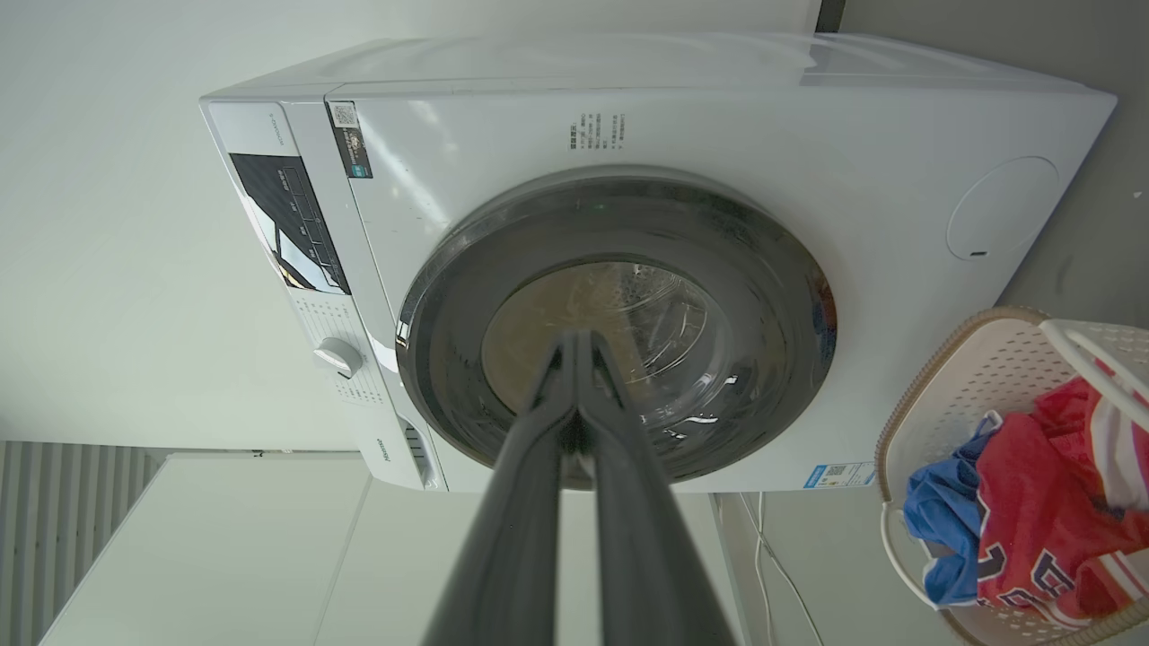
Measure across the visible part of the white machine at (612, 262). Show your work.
Physical span ≈ 80.9 cm
Opposite edges: (272, 262), (1019, 262)
Span in pixels = 1019 - 272 = 747 px
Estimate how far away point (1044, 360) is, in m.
0.421
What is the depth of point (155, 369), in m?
1.505
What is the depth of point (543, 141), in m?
0.381
